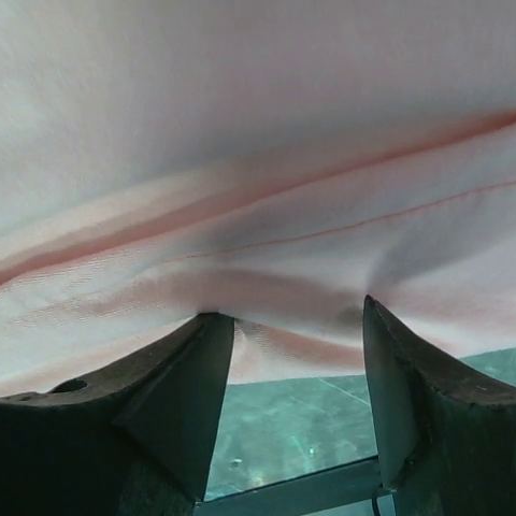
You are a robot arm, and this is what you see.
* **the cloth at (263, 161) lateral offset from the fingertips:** 7 mm to the left
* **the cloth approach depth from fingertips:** 7 mm
